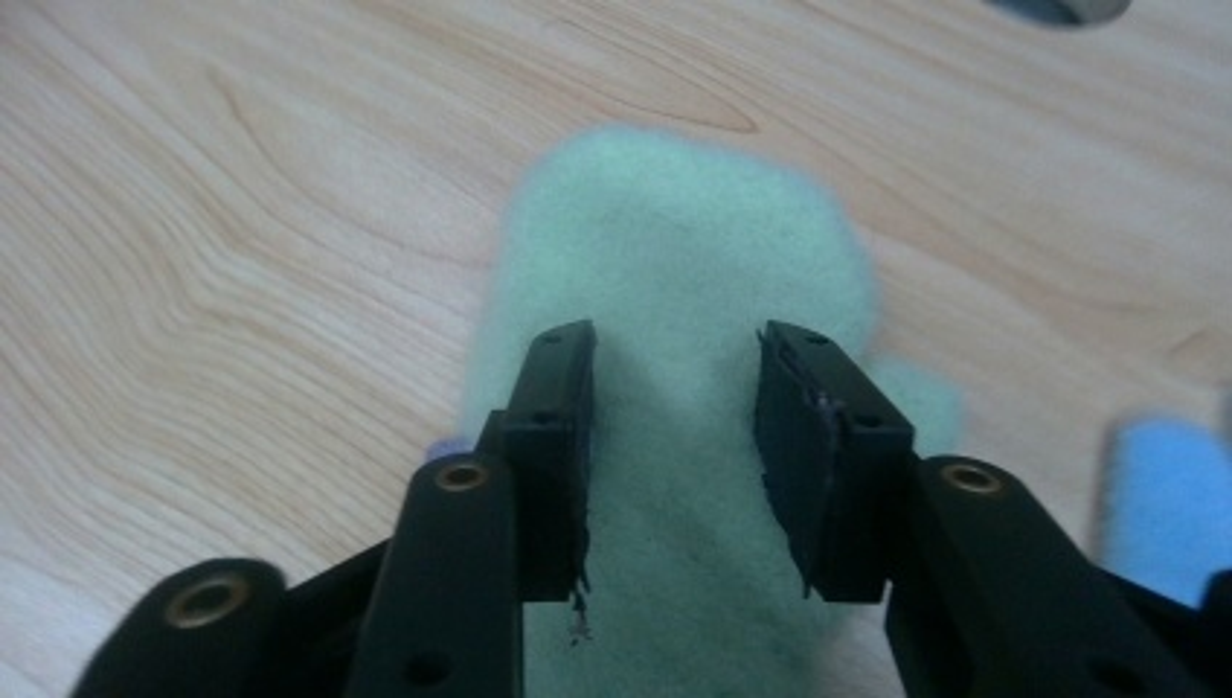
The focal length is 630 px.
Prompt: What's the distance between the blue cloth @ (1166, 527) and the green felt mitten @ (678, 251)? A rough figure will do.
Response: 10 cm

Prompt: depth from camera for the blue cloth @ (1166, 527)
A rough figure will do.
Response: 11 cm

